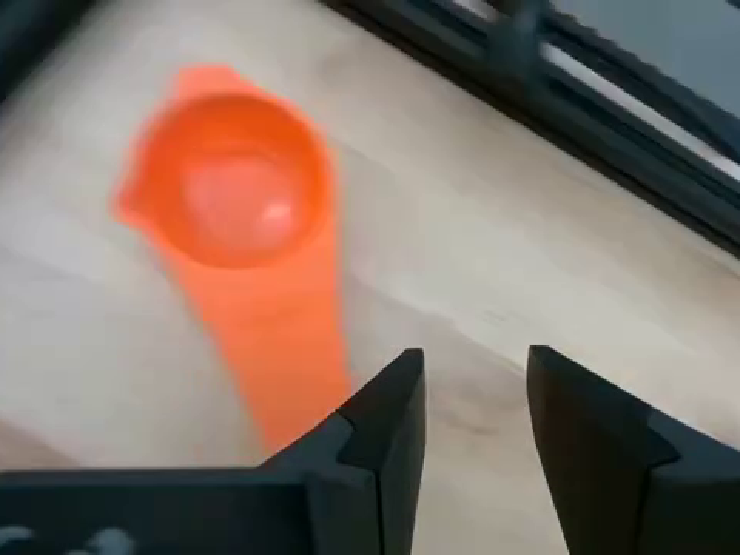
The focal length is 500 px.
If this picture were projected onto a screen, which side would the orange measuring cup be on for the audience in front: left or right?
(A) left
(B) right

A

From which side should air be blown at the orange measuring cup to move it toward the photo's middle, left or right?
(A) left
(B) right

A

